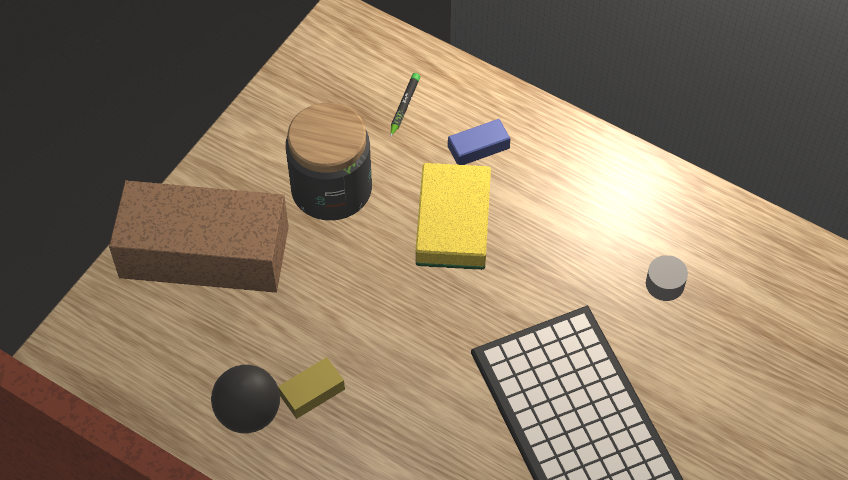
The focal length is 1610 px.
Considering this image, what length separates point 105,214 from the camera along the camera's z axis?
2.781 metres

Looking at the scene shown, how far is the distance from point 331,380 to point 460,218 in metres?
0.225

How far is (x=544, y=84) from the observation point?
7.597ft

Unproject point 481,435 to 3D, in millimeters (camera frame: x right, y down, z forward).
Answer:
(56, 192, 1580)

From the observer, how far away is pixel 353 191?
1673 millimetres

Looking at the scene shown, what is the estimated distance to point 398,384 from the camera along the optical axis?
161.0cm

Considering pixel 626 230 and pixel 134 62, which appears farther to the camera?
pixel 134 62

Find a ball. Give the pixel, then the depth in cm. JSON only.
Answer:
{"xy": [245, 399], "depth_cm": 153.1}

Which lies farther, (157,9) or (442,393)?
(157,9)

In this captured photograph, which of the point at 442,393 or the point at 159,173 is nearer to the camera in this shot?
the point at 442,393

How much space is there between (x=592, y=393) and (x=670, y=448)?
92 millimetres

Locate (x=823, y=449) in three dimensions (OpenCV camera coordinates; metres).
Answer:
(0.389, 0.204, 1.571)

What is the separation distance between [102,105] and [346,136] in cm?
136.4

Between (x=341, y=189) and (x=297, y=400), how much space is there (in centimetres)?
22.8

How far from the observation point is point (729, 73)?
6.786 feet

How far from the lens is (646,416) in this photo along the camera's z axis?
157.5cm

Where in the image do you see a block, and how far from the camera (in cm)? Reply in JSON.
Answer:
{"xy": [311, 387], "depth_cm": 158.5}

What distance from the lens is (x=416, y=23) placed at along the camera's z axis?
3002 mm

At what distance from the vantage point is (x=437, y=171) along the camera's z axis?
1.709 meters
